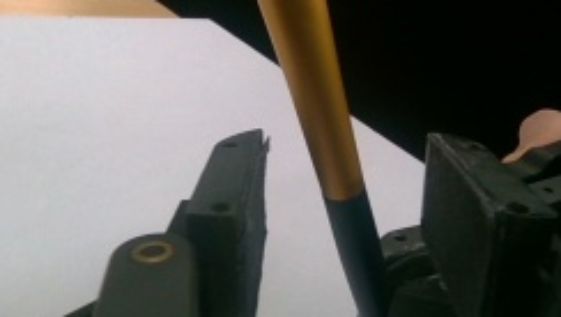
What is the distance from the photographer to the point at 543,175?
0.502 feet

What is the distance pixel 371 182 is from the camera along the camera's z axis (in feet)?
1.393

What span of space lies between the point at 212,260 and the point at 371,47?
110.6 centimetres

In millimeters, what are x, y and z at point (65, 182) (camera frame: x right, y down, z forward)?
(-118, 13, 277)

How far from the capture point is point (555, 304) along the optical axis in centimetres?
7.2

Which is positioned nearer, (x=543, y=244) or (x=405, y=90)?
(x=543, y=244)

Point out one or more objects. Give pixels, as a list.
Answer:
- makeup brush [316,88]

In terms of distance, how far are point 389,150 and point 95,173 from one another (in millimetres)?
299

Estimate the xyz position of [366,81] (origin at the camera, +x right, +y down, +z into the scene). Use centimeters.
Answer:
(20.0, -17.8, 115.1)

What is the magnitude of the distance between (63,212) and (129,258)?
0.685 feet

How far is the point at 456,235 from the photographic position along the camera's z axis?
87 millimetres

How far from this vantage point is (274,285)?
0.909 ft

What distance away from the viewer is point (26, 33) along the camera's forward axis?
39.6cm

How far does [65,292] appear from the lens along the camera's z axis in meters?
0.220

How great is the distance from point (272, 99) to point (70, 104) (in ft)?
0.640

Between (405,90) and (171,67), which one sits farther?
(405,90)

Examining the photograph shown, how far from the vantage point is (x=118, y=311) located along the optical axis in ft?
0.200
